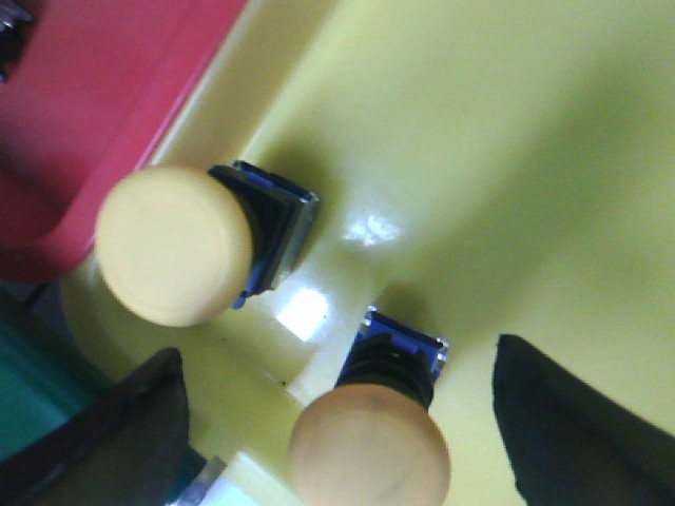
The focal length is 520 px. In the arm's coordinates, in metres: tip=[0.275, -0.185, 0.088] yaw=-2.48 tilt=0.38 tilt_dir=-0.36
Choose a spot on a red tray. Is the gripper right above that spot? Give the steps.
Red tray: pixel (95, 95)
Where the gripper would land: (372, 341)
Gap right in the image ≈ -0.111 m
Gap up in the image ≈ 0.087 m
Image right, in the arm's axes = (cos(yaw), sin(yaw)) = (cos(-2.48), sin(-2.48)) = (-0.789, -0.614)
Image up, in the arm's axes = (-sin(yaw), cos(yaw)) = (0.614, -0.789)
Move = gap right * image right + gap up * image up = -0.111 * (-0.789, -0.614) + 0.087 * (0.614, -0.789) = (0.141, 0.000) m
New position = tip + move = (0.275, -0.185) + (0.141, 0.000) = (0.416, -0.185) m
Distance to move = sqrt(0.141^2 + 0.000^2) = 0.141 m
Lined up (within 0.02 m)? 0.141 >= 0.02, so no
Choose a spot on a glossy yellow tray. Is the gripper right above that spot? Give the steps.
Glossy yellow tray: pixel (506, 169)
Where the gripper would land: (372, 341)
Gap right in the image ≈ 0.042 m
Gap up in the image ≈ 0.052 m
Image right, in the arm's axes = (cos(yaw), sin(yaw)) = (cos(-2.48), sin(-2.48)) = (-0.789, -0.614)
Image up, in the arm's axes = (-sin(yaw), cos(yaw)) = (0.614, -0.789)
Move = gap right * image right + gap up * image up = 0.042 * (-0.789, -0.614) + 0.052 * (0.614, -0.789) = (-0.001, -0.067) m
New position = tip + move = (0.275, -0.185) + (-0.001, -0.067) = (0.274, -0.252) m
Distance to move = sqrt((-0.001)^2 + (-0.067)^2) = 0.067 m
Lined up (within 0.02 m)? 0.067 >= 0.02, so no
